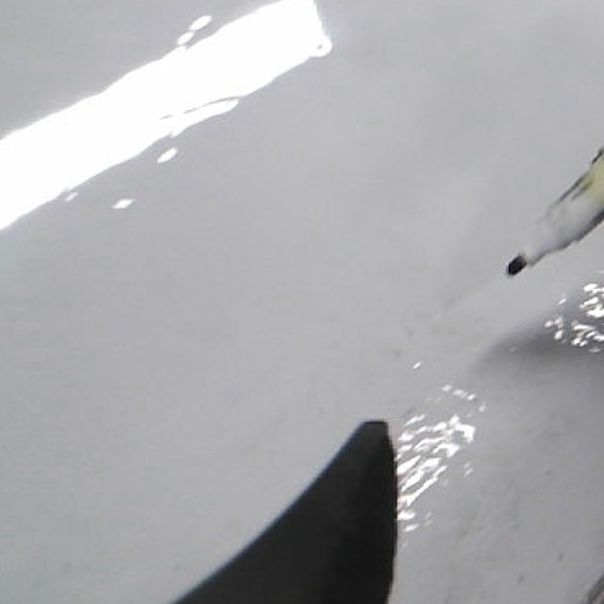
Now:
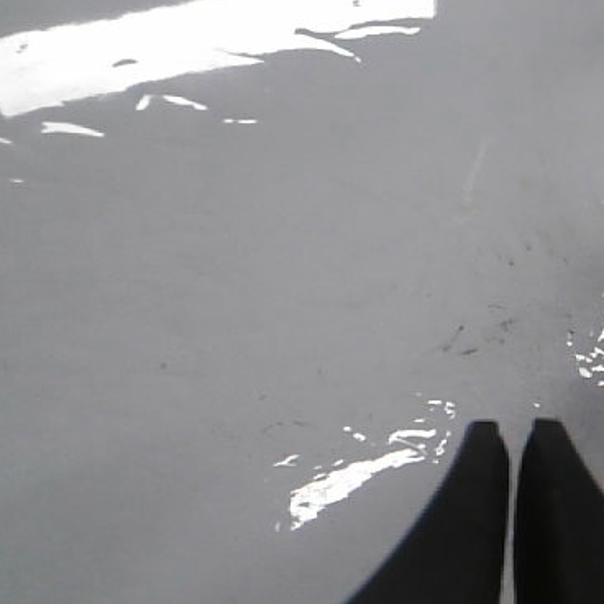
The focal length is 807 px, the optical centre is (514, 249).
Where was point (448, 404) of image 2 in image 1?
hidden
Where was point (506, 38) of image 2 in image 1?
[337, 135]
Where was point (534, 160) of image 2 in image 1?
[395, 245]
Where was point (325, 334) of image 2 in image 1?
[224, 488]
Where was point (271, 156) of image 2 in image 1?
[124, 331]
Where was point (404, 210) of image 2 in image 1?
[275, 339]
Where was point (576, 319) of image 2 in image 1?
[477, 386]
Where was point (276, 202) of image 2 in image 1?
[140, 375]
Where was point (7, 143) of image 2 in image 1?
out of view
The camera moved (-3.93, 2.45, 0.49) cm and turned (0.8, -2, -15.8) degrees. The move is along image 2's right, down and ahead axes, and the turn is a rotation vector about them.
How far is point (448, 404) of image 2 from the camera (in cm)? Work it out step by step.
In image 1: hidden, so can't triangulate
Estimated depth ≈ 25.8 cm
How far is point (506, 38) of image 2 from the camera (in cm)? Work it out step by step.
In image 1: (337, 135)
Lens distortion: small
With the camera's turn undone = (337, 135) rotated by (-0.8, 2, 15.8) degrees = (402, 107)
Shift in x = 402 − 506 = -104 px
Pixels from centre = 402 − 514 = -112 px
Depth = (focal length × move right − pixels from centre × move ahead) / shift = (807 × (-3.93) − (-112) × 0.49) / (-104) = (-3171.51 − (-54.88)) / (-104) = -3116.63 / (-104) = 30.0 cm
